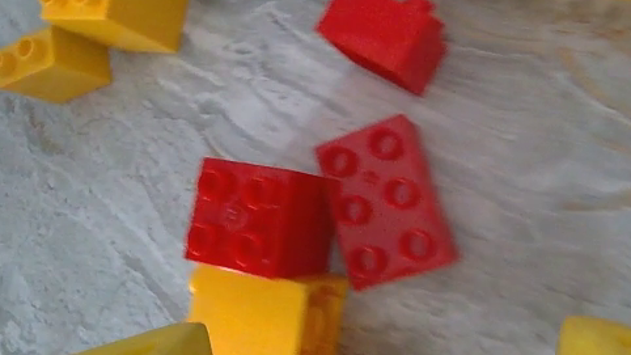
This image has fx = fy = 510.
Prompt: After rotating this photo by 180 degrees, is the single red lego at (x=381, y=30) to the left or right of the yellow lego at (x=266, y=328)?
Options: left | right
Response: left

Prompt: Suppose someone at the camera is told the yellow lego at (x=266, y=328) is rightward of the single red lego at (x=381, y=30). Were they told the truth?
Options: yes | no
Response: no

